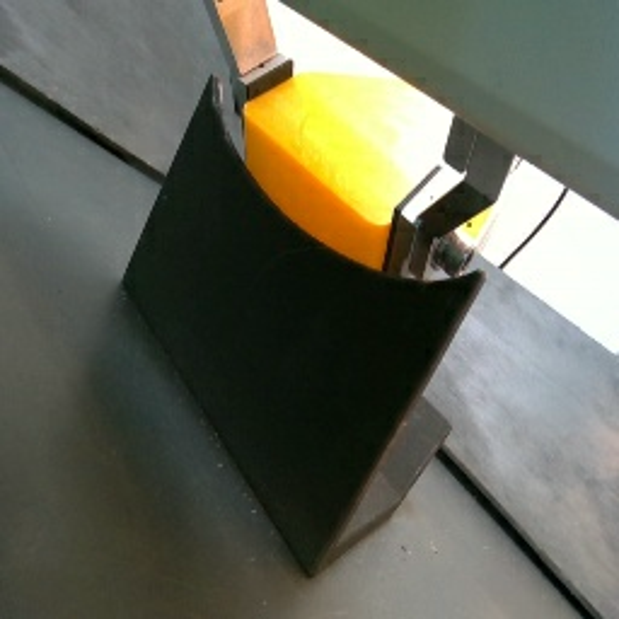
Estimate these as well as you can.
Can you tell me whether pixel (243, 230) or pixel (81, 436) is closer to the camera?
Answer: pixel (81, 436)
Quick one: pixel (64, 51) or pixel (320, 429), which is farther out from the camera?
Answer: pixel (64, 51)
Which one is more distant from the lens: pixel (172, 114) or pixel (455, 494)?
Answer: pixel (172, 114)
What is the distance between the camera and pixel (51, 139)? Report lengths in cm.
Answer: ~25.0 cm
